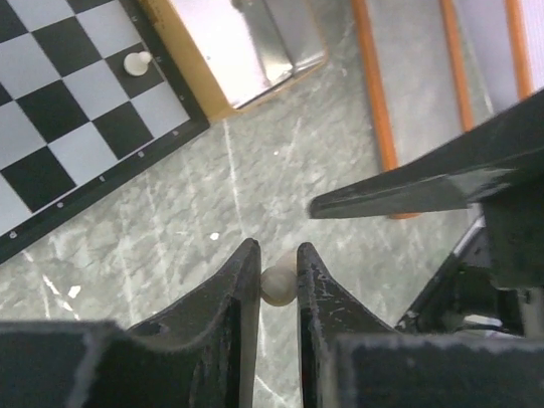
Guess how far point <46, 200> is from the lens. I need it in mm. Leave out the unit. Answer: 283
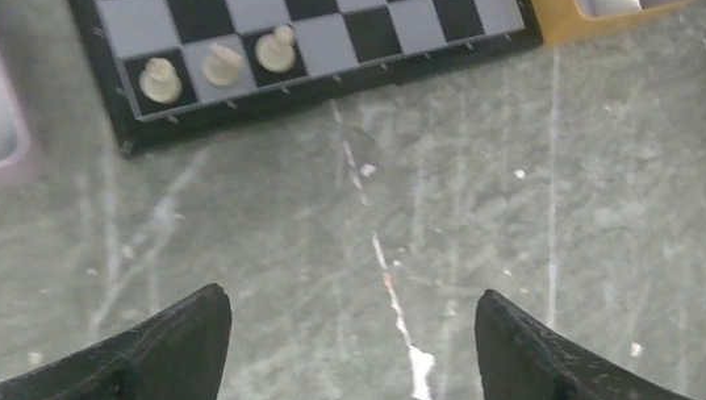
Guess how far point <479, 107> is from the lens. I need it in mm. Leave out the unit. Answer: 386
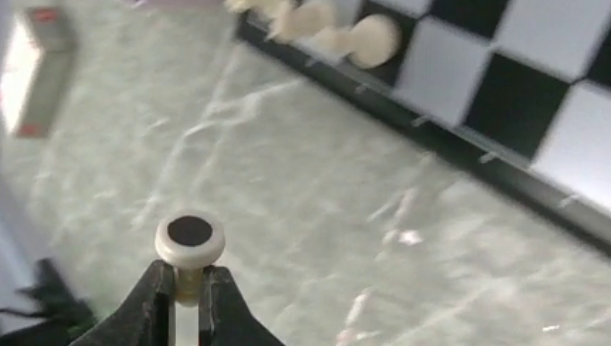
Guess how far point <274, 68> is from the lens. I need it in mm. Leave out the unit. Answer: 333
